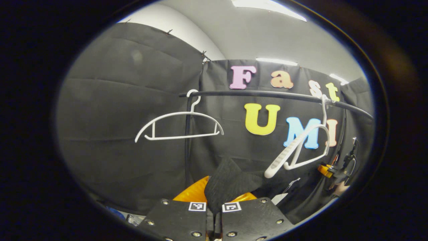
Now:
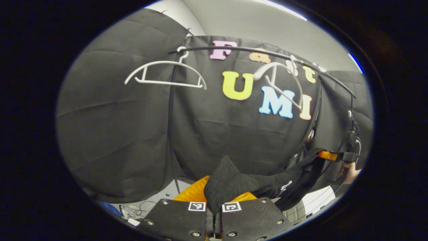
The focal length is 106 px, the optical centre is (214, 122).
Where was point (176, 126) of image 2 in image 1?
[197, 160]
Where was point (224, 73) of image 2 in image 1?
[246, 105]
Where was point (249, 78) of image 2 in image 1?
[272, 109]
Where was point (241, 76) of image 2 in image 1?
[264, 108]
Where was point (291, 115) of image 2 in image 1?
[316, 146]
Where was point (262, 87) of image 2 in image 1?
[287, 119]
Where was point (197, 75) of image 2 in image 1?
[218, 108]
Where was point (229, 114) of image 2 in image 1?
[252, 150]
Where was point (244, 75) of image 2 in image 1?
[267, 106]
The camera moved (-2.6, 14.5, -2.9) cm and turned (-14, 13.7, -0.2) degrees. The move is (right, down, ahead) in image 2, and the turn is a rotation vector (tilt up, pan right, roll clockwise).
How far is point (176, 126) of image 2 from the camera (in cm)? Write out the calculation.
Match in image 1: (197, 160)
Lens distortion: too large to triangulate
Estimated depth ≈ 109.1 cm
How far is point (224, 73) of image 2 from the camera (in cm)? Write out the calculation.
Match in image 1: (246, 105)
Lens distortion: too large to triangulate
Estimated depth ≈ 99.7 cm
